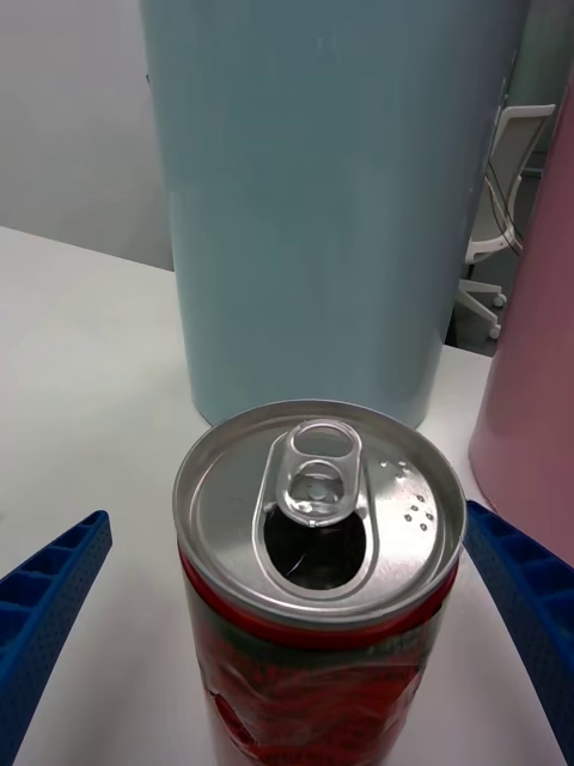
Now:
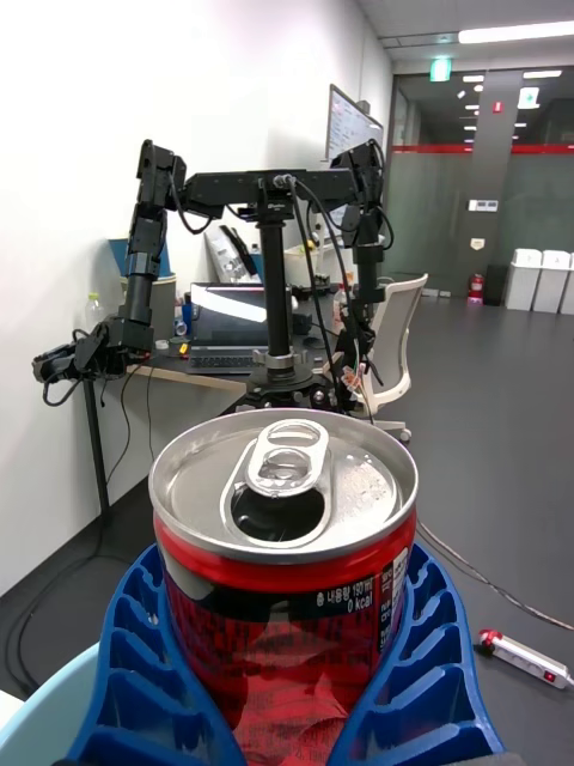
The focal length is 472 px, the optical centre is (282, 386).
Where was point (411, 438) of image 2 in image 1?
[506, 305]
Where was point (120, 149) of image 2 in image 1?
out of view
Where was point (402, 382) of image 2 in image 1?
[505, 234]
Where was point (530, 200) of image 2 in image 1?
out of view
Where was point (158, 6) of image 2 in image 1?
out of view
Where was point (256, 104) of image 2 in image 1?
out of view
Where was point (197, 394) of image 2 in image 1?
hidden
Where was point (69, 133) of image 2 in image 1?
out of view
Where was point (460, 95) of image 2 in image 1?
out of view
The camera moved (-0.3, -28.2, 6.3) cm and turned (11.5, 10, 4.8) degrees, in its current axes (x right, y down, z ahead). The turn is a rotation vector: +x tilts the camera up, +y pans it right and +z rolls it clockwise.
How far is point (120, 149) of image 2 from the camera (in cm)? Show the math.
Same point in image 1: out of view, so can't triangulate
Depth ≈ 162.8 cm
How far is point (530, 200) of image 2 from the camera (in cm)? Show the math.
Same point in image 1: out of view, so can't triangulate
Depth ≈ 551.6 cm
